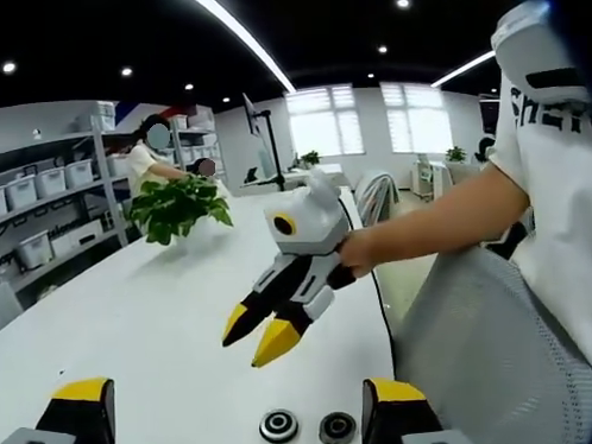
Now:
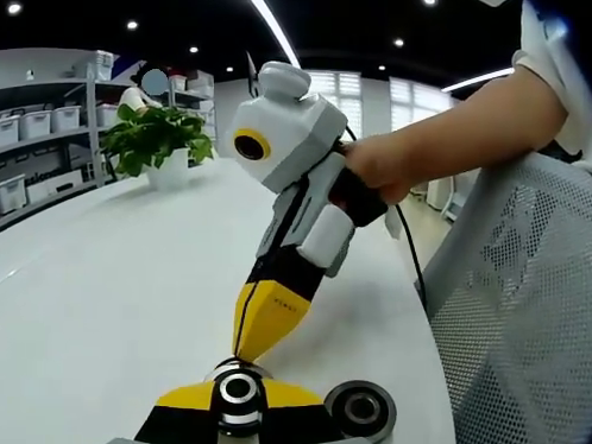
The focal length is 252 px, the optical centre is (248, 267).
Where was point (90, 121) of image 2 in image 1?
[103, 173]
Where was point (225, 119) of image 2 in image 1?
[230, 150]
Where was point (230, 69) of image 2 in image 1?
[226, 99]
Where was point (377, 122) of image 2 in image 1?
[375, 130]
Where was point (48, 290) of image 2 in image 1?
[132, 367]
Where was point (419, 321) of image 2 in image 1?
[386, 369]
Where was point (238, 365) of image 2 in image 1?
[276, 410]
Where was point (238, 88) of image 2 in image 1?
[237, 117]
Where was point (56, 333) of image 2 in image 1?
[157, 400]
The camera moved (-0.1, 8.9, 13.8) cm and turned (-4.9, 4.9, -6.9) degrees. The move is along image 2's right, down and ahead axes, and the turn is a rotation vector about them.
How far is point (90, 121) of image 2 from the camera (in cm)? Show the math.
Match in image 1: (103, 173)
Lens distortion: too large to triangulate
Estimated depth ≈ 174.1 cm
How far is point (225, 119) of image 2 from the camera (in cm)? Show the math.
Match in image 1: (230, 150)
Lens distortion: too large to triangulate
Estimated depth ≈ 506.3 cm
